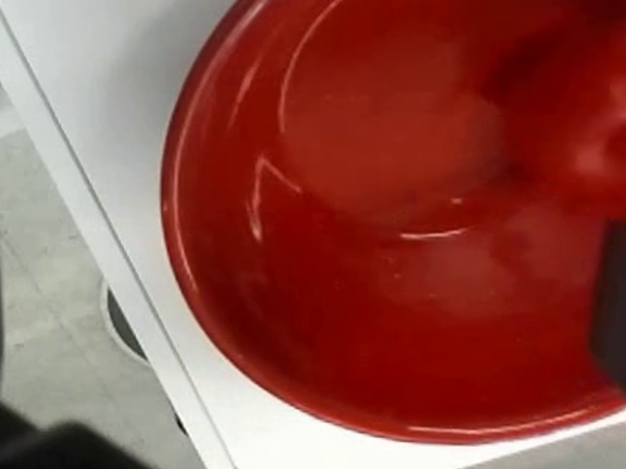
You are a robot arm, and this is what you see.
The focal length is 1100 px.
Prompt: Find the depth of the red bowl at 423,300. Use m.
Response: approximately 0.324 metres

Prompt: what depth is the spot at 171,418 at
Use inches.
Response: approximately 56.7 inches

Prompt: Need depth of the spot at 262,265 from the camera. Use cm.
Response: approximately 30.0 centimetres

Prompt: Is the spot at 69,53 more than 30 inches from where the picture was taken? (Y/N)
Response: N

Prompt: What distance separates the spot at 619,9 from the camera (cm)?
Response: approximately 29.8 centimetres

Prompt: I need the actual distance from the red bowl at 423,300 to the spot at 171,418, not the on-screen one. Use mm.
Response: approximately 1158 millimetres

